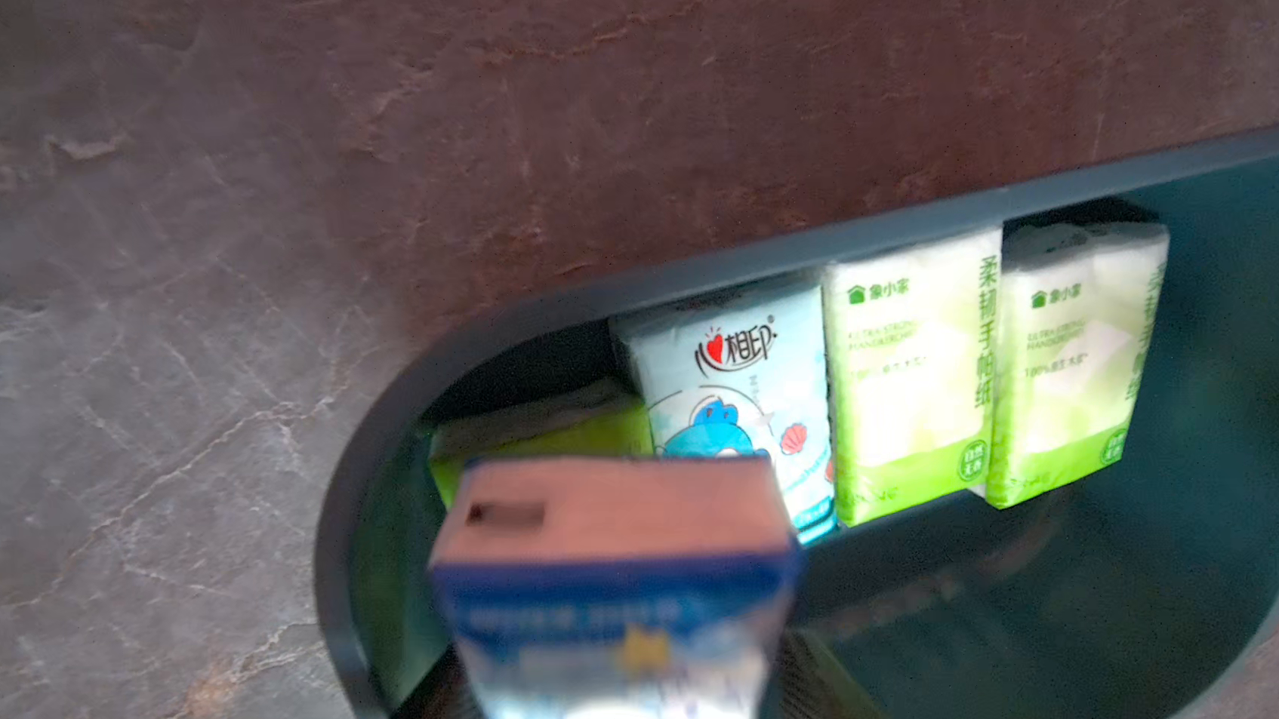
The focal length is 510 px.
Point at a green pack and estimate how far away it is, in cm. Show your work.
Location: (1080, 275)
Endpoints: (1067, 483), (1087, 226)
Size in pixels = √((1087 − 1067)² + (483 − 226)²) = 258 px
True size ≈ 7.6 cm
Distance = focal length × true size / size in pixels = 510 × 7.6 / 258 = 15.0 cm
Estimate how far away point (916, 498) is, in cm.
15.0
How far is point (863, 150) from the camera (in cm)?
15.0
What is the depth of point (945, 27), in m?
0.145
